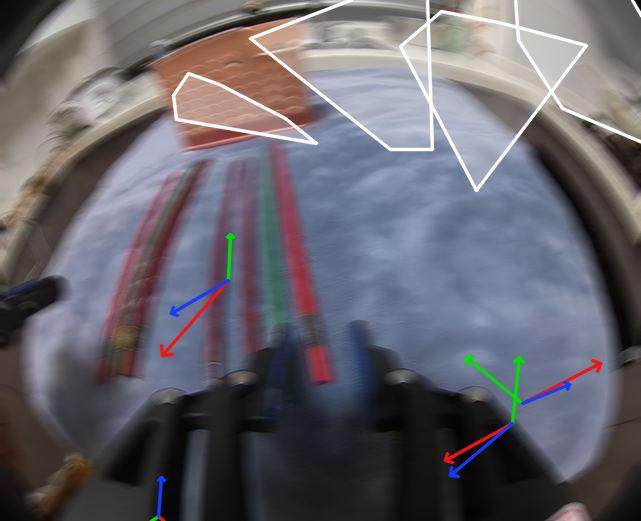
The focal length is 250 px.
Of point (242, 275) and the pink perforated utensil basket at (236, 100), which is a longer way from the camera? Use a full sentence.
Given point (242, 275) and the pink perforated utensil basket at (236, 100), the farther one from the lens is the pink perforated utensil basket at (236, 100).
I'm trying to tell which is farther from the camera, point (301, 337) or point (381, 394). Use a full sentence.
Between point (301, 337) and point (381, 394), the more distant from the lens is point (301, 337).
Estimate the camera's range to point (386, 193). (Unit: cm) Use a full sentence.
Measured from the camera, point (386, 193) is 18.8cm away.
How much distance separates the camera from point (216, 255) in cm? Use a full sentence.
The camera depth at point (216, 255) is 16.9cm.
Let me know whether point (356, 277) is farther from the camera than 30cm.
no
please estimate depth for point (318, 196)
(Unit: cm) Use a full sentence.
The camera depth at point (318, 196) is 19.3cm.
